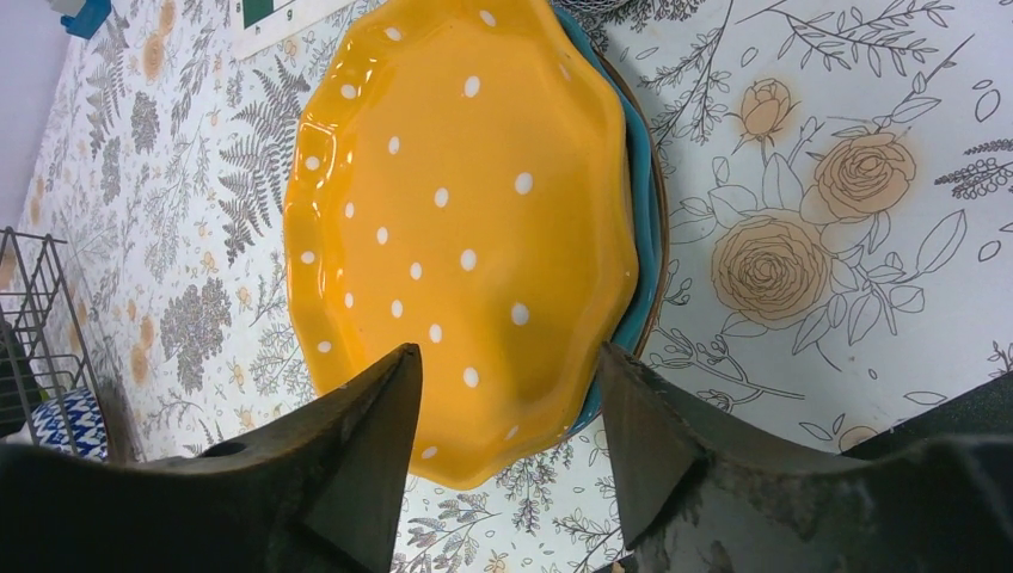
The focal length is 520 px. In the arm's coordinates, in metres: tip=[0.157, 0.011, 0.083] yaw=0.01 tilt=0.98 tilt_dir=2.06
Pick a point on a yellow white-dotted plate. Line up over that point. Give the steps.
Yellow white-dotted plate: at (466, 227)
Where the gripper would land: (559, 343)
Offset right in the picture ≈ -0.045 m
Offset up in the picture ≈ 0.041 m
Picture right, in the arm's axes = (cos(yaw), sin(yaw)) = (cos(0.01), sin(0.01)) = (1.000, 0.010)
Picture up, in the arm's axes = (-sin(yaw), cos(yaw)) = (-0.010, 1.000)
Move = offset right × picture right + offset up × picture up = -0.045 × (1.000, 0.010) + 0.041 × (-0.010, 1.000) = (-0.045, 0.041) m
Target = tip + move = (0.157, 0.011) + (-0.045, 0.041) = (0.112, 0.052) m
Distance to move = √((-0.045)² + 0.041²) = 0.061 m
Lined up before moving (within 0.02 m)? 0.061 ≥ 0.02, so no
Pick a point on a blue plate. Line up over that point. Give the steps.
Blue plate: at (639, 214)
Where the gripper would land: (559, 343)
Offset right in the picture ≈ 0.027 m
Offset up in the picture ≈ 0.042 m
Picture right, in the arm's axes = (cos(yaw), sin(yaw)) = (cos(0.01), sin(0.01)) = (1.000, 0.010)
Picture up, in the arm's axes = (-sin(yaw), cos(yaw)) = (-0.010, 1.000)
Move = offset right × picture right + offset up × picture up = 0.027 × (1.000, 0.010) + 0.042 × (-0.010, 1.000) = (0.027, 0.042) m
Target = tip + move = (0.157, 0.011) + (0.027, 0.042) = (0.184, 0.053) m
Distance to move = √(0.027² + 0.042²) = 0.050 m
Lined up before moving (within 0.02 m)? 0.050 ≥ 0.02, so no
